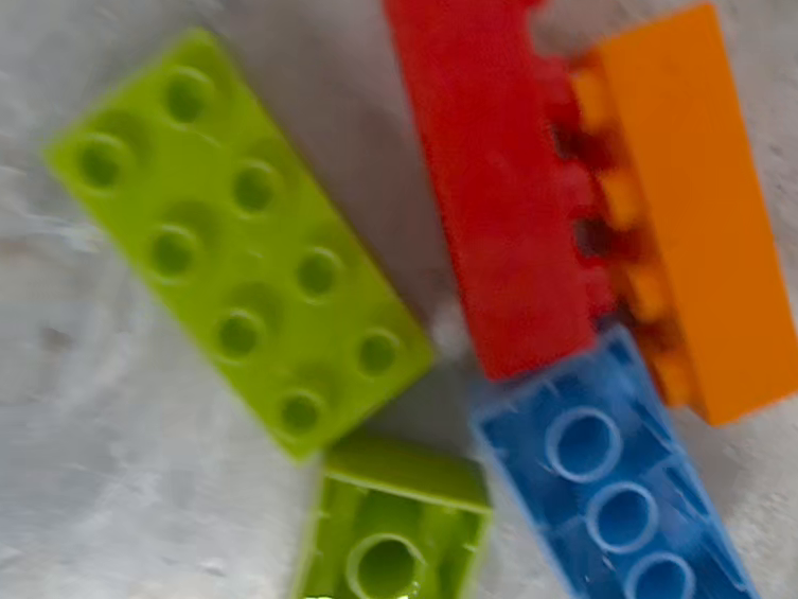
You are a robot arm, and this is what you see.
Suppose a straight sweep across the picture passes the blue brick seen at [573, 430] and then the lime brick seen at [178, 161]. Does it end on the left or right side?
Answer: Left.
If the arm was aimed at the lime brick seen at [178, 161] but stopped at the orange brick seen at [658, 104], on which side of its target did it miss, right or left?
Answer: Right.
